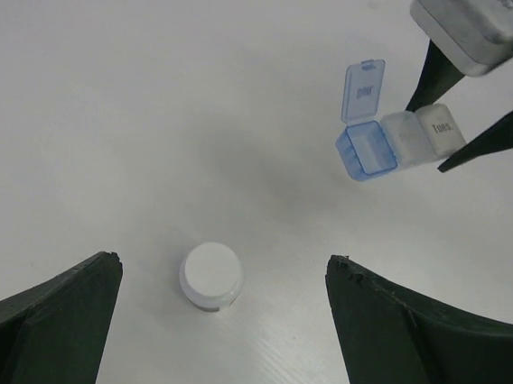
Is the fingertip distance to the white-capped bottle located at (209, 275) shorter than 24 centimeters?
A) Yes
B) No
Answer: A
